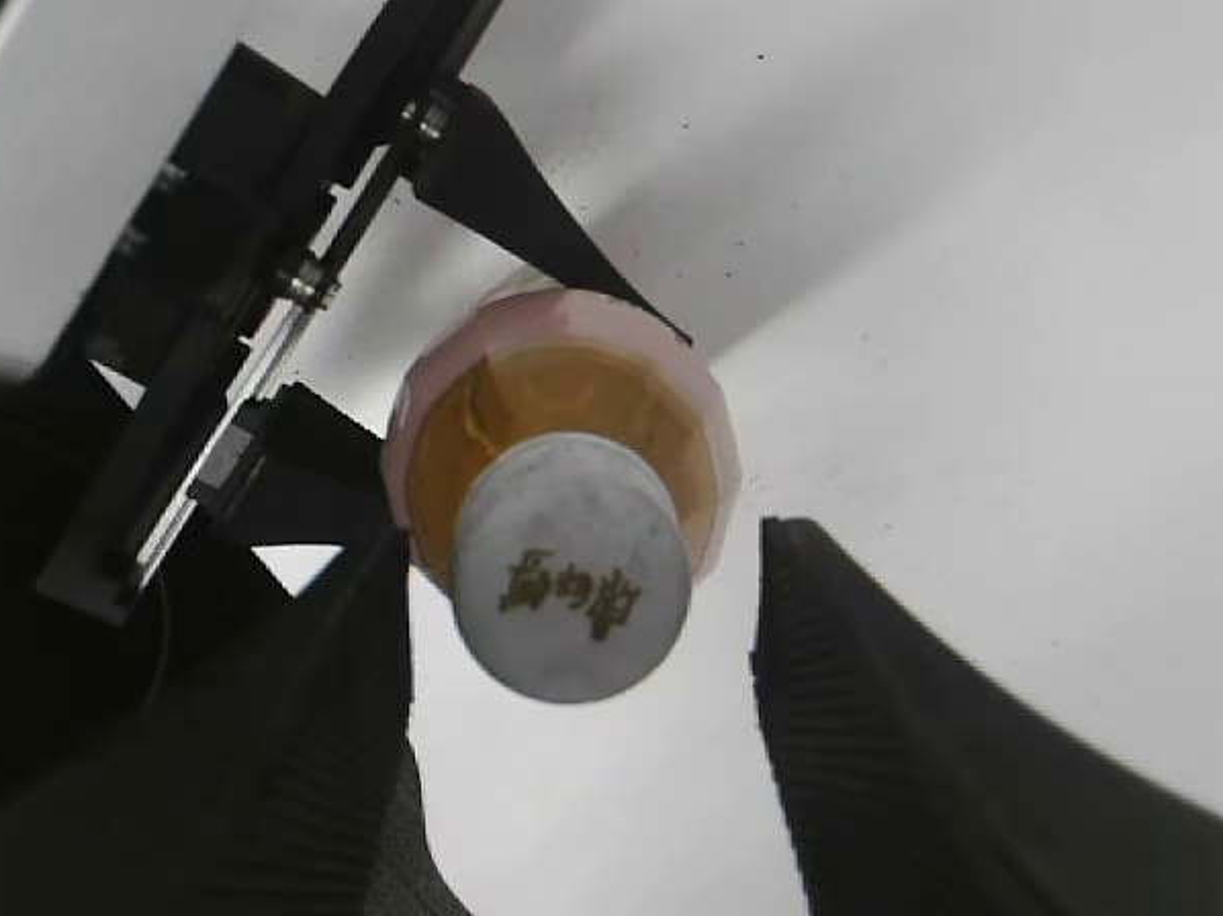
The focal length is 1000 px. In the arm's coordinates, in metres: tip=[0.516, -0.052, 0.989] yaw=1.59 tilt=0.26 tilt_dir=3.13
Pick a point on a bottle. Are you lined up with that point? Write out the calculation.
Bottle: at (563, 454)
Where the gripper would land: (588, 598)
Offset right in the image ≈ -0.004 m
Offset up in the image ≈ 0.018 m
Image right, in the arm's axes = (cos(yaw), sin(yaw)) = (cos(1.59), sin(1.59)) = (-0.019, 1.000)
Image up, in the arm's axes = (-sin(yaw), cos(yaw)) = (-1.000, -0.019)
Move = offset right × image right + offset up × image up = -0.004 × (-0.019, 1.000) + 0.018 × (-1.000, -0.019) = (-0.018, -0.004) m
Goal = tip + move = (0.516, -0.052) + (-0.018, -0.004) = (0.498, -0.056) m
Distance to move = √((-0.018)² + (-0.004)²) = 0.018 m
Lined up (within 0.02 m)? 0.018 < 0.02, so yes
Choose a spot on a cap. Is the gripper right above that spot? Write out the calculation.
Cap: at (573, 573)
Where the gripper would land: (588, 598)
Offset right in the image ≈ -0.002 m
Offset up in the image ≈ 0.006 m
Image right, in the arm's axes = (cos(yaw), sin(yaw)) = (cos(1.59), sin(1.59)) = (-0.019, 1.000)
Image up, in the arm's axes = (-sin(yaw), cos(yaw)) = (-1.000, -0.019)
Move = offset right × image right + offset up × image up = -0.002 × (-0.019, 1.000) + 0.006 × (-1.000, -0.019) = (-0.006, -0.002) m
Goal = tip + move = (0.516, -0.052) + (-0.006, -0.002) = (0.510, -0.054) m
Distance to move = √((-0.006)² + (-0.002)²) = 0.006 m
Lined up (within 0.02 m)? 0.006 < 0.02, so yes
